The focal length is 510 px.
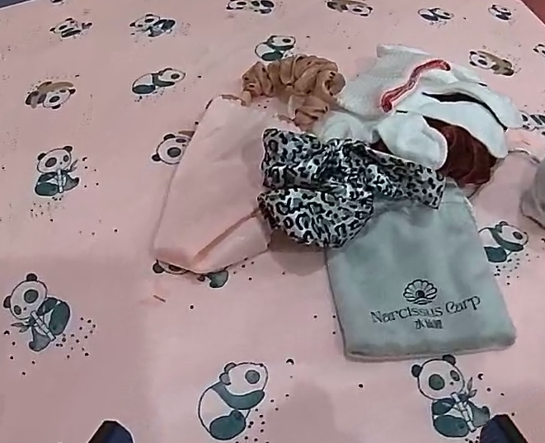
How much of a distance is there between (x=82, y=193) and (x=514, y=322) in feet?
0.688

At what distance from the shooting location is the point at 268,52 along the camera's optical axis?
1.032ft

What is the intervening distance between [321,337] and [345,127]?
0.100 meters

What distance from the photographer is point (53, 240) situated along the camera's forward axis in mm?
220

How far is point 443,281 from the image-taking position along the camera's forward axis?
20.5cm

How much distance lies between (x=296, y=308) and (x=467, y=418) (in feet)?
0.266

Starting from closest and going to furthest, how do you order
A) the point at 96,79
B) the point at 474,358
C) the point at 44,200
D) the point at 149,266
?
the point at 474,358
the point at 149,266
the point at 44,200
the point at 96,79

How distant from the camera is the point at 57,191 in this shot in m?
0.239

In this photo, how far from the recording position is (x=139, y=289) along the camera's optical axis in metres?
0.206

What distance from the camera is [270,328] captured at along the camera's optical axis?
0.644 ft

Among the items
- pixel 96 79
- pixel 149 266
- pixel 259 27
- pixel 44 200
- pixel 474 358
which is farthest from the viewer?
pixel 259 27

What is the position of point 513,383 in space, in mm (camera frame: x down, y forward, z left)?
(64, 182, -98)

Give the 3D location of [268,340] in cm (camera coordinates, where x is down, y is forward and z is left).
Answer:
(4.6, 19.3, 0.2)

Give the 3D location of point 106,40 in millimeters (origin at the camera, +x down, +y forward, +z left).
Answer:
(-129, 329, 116)

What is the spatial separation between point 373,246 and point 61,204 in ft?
0.489

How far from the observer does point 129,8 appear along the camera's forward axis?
35.8 centimetres

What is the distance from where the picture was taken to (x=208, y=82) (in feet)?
0.966

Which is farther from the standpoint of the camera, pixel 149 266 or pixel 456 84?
pixel 456 84

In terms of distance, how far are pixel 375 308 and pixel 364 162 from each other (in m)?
0.062

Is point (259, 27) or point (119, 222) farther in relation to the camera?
point (259, 27)

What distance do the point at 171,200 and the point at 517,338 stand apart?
16.4 cm

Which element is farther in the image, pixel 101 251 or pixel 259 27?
pixel 259 27

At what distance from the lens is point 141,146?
25.9 centimetres
